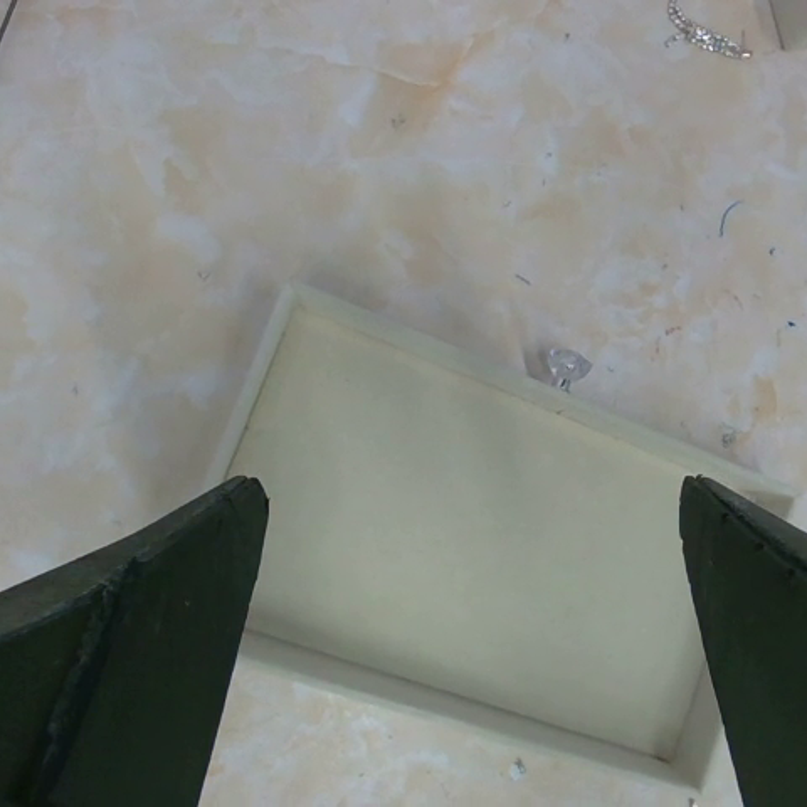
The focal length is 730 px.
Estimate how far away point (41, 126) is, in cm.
26.8
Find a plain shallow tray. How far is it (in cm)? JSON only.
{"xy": [417, 557], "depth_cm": 29.3}
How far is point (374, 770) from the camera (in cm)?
29.0
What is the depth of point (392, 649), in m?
0.290
